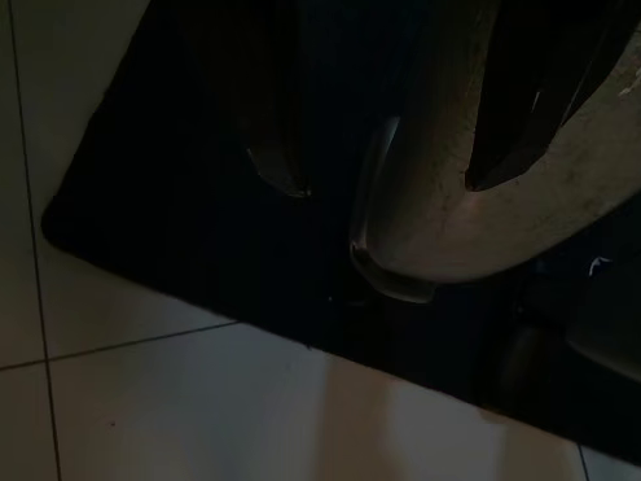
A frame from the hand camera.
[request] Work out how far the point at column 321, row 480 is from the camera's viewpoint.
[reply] 22.1 in
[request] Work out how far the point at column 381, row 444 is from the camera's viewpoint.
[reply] 22.5 in
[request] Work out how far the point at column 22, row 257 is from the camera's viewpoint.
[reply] 24.1 in
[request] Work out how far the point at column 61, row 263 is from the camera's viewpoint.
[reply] 24.0 in
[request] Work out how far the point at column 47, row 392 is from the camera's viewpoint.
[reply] 22.8 in
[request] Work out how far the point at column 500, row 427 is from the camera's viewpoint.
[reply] 22.7 in
